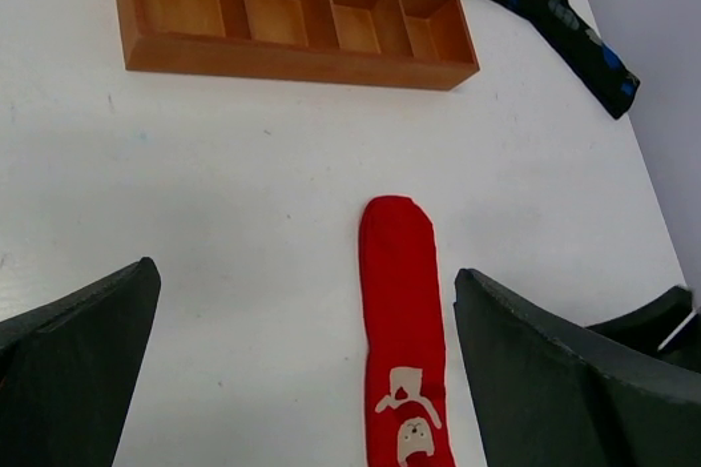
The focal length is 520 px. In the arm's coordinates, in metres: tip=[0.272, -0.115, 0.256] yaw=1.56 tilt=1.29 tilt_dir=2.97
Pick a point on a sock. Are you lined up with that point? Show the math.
Sock: pixel (409, 451)
Going straight down, the gripper lands at: (135, 352)
Error right in the picture: about 0.225 m
Error up in the picture: about -0.065 m
Picture right, in the arm's axes = (cos(yaw), sin(yaw)) = (cos(1.56), sin(1.56)) = (0.011, 1.000)
Picture up, in the arm's axes = (-sin(yaw), cos(yaw)) = (-1.000, 0.011)
Move = error right * picture right + error up * picture up = 0.225 * (0.011, 1.000) + (-0.065) * (-1.000, 0.011) = (0.067, 0.224) m
Target = tip + move = (0.272, -0.115) + (0.067, 0.224) = (0.339, 0.109) m
Length of the move = sqrt(0.067^2 + 0.224^2) = 0.234 m
Lined up (within 0.02 m)? 0.234 >= 0.02, so no
